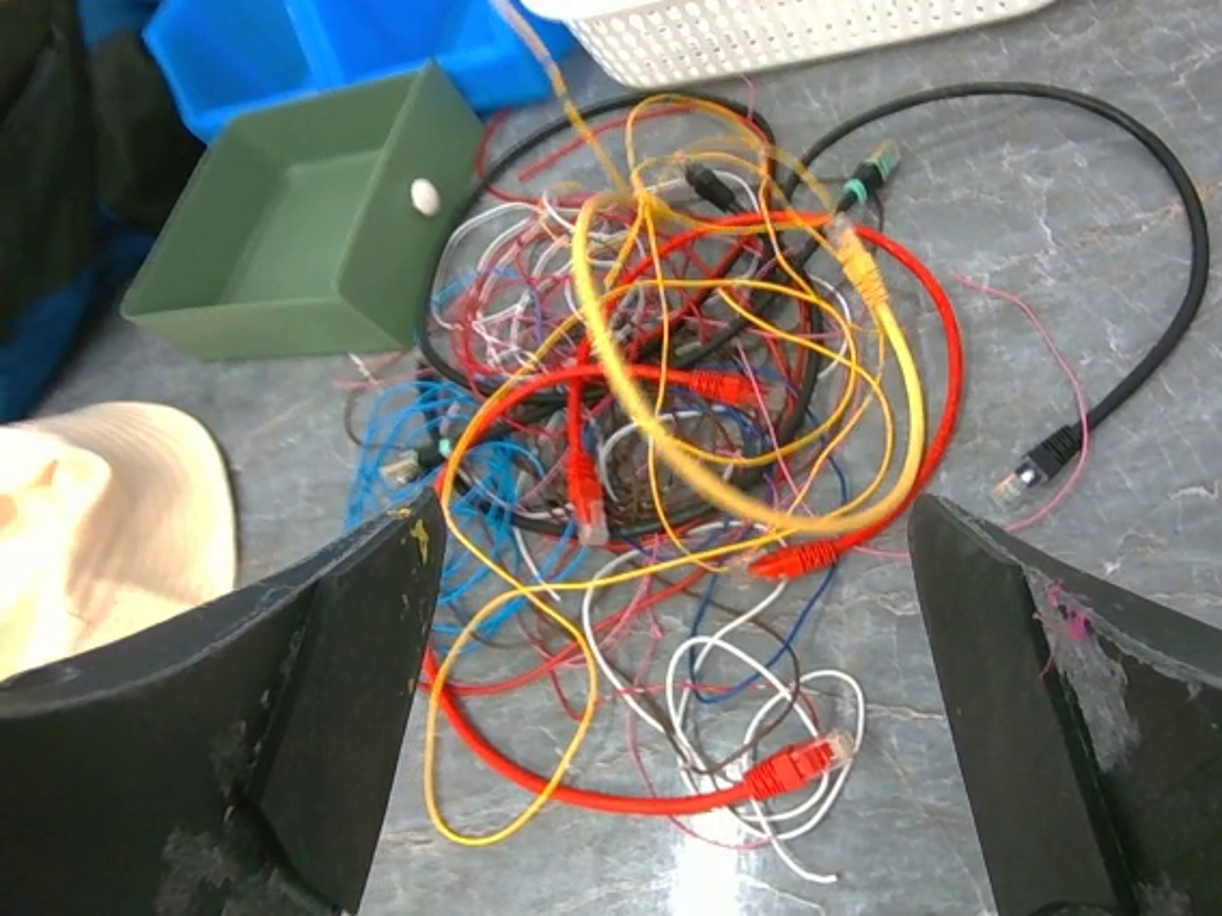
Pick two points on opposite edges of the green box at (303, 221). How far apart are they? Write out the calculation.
Actual size ≈ 19.8 cm
Edges: (256, 356), (352, 86)
Size in pixels = sqrt((352 - 256)^2 + (356 - 86)^2) = 287 px
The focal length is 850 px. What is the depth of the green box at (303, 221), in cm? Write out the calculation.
Distance = focal length * actual size / size in pixels = 850 * 19.8 / 287 = 58.6 cm
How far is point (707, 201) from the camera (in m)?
0.478
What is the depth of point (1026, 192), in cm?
40.6
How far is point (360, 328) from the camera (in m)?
0.496
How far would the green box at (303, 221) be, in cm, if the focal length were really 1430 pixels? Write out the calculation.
Distance = focal length * actual size / size in pixels = 1430 * 19.8 / 287 = 98.7 cm
